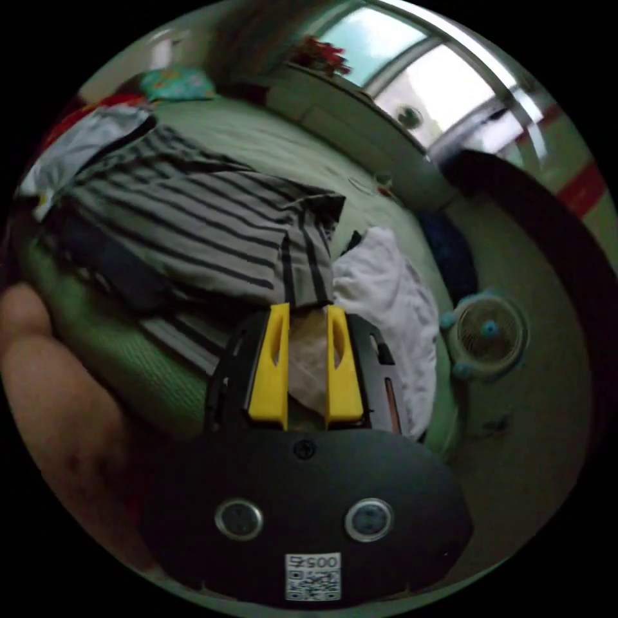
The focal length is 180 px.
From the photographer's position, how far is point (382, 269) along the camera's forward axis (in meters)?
0.305

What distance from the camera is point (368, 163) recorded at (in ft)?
3.958

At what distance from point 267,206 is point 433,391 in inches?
19.31

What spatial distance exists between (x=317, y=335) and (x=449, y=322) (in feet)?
1.982

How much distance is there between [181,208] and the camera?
0.721 ft

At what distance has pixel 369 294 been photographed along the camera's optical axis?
0.258 metres

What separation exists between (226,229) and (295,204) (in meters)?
0.153

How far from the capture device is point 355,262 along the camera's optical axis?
0.306 meters

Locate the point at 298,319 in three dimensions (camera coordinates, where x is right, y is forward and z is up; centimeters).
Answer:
(-1.8, 23.8, -0.9)

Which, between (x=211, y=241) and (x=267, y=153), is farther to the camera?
(x=267, y=153)

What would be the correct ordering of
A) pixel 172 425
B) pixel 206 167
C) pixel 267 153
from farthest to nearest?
pixel 267 153, pixel 206 167, pixel 172 425

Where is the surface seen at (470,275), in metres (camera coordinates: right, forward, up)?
(1.003, 0.857, 0.236)

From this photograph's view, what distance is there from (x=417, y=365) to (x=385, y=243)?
0.856ft

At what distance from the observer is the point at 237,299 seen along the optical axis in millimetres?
204

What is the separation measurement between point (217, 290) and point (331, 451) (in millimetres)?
204

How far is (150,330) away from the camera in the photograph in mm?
164

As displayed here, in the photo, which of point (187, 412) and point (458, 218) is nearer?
point (187, 412)

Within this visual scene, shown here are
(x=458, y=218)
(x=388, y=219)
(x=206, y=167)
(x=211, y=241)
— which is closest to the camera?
(x=211, y=241)

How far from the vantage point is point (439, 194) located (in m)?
1.197

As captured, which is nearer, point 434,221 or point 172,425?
point 172,425

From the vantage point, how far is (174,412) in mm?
160

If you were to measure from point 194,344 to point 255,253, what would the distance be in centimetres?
14.5

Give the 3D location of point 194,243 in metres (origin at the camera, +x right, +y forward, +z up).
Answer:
(-0.165, 0.211, 0.097)
